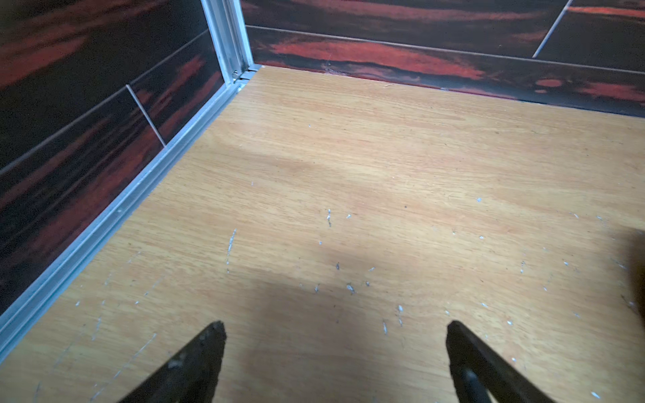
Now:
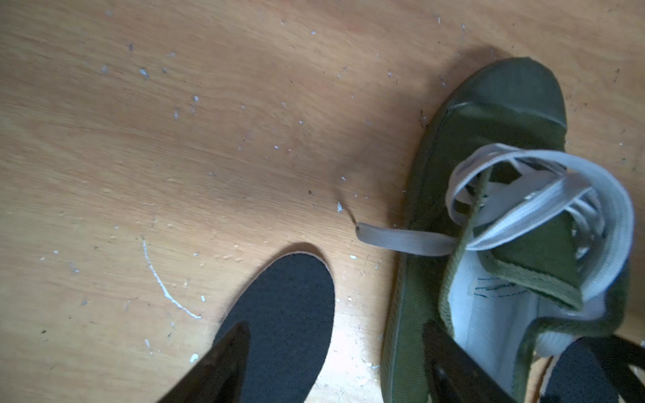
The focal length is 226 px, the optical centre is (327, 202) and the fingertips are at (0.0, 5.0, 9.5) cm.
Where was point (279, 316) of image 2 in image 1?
out of view
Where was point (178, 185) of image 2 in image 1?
out of view
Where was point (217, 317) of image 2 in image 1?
out of view
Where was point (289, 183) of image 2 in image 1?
out of view
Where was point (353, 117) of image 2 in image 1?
[558, 310]
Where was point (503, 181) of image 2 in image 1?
out of view
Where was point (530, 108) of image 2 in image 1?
out of view
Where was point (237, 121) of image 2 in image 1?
[446, 329]
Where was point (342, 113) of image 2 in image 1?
[544, 307]
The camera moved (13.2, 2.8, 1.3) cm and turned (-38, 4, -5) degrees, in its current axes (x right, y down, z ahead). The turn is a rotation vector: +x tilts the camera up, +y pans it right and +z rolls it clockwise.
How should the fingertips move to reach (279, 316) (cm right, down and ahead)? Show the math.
Same point in image 1: out of view, so can't triangulate
Depth by eye ≈ 16.7 cm
Right of the camera ≈ -3.6 cm
Down from the camera ≈ 7.9 cm
Offset = (right, down, depth) - fingertips = (-3.6, 7.9, 16.7) - (0.0, 5.0, 9.5) = (-3.6, 2.9, 7.2) cm
Between the fingers? no
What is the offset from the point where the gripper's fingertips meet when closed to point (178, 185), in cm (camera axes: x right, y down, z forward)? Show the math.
Same point in image 1: out of view, so can't triangulate
Depth by eye ≈ 16.0 cm
Right of the camera = (x - centre x) * depth / focal length = (178 - 327) * 16.0 / 226 = -10.5 cm
Down from the camera = (y - centre y) * depth / focal length = (185 - 202) * 16.0 / 226 = -1.2 cm
Offset = (right, down, depth) - fingertips = (-10.5, -1.2, 16.0) - (0.0, 5.0, 9.5) = (-10.5, -6.2, 6.5) cm
Between the fingers? no
